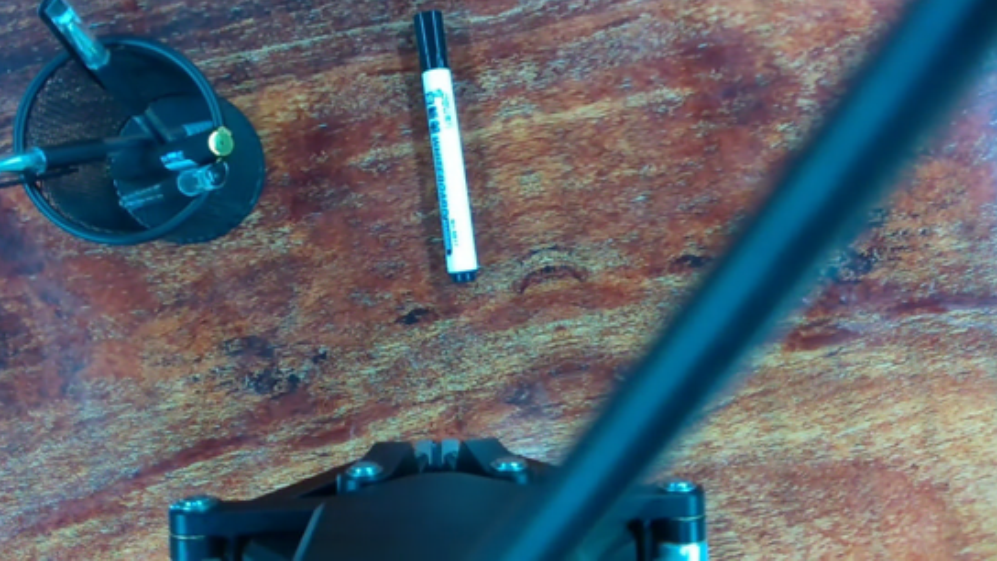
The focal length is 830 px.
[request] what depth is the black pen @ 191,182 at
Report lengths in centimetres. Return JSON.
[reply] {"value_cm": 34.1}
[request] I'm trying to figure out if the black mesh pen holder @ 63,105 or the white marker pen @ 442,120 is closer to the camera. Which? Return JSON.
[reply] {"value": "black mesh pen holder"}
